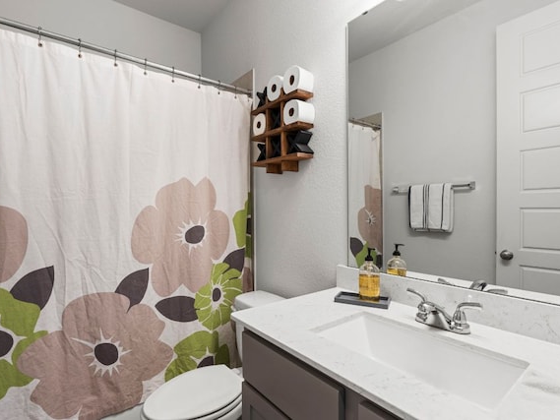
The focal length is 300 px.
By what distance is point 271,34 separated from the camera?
1705 millimetres

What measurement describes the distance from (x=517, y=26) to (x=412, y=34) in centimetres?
33

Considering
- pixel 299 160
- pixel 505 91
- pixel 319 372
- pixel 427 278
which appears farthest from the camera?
pixel 299 160

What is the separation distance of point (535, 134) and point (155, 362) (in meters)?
1.82

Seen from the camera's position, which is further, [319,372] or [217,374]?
[217,374]

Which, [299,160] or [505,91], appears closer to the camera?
[505,91]

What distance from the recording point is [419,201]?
1134 millimetres

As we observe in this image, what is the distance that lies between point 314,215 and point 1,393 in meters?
1.51

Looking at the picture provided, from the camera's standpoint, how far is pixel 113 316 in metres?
1.43

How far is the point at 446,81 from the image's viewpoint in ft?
3.41

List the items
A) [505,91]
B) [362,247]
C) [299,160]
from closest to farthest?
1. [505,91]
2. [362,247]
3. [299,160]

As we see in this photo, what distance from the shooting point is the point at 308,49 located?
1480 millimetres

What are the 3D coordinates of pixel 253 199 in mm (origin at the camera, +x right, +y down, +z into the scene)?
(-171, -69, 1918)

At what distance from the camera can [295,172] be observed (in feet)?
5.16

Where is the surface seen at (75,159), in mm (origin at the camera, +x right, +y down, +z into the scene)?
(-925, -227, 1337)

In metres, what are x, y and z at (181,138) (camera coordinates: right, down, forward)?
(-0.54, -0.39, 1.62)

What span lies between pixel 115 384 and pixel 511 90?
6.45ft

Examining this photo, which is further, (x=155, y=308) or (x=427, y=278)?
(x=155, y=308)

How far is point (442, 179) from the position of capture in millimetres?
1059

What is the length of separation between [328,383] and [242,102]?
5.26 ft

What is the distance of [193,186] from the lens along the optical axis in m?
1.66

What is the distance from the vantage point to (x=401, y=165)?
1.18m

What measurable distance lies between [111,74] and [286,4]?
3.16 feet
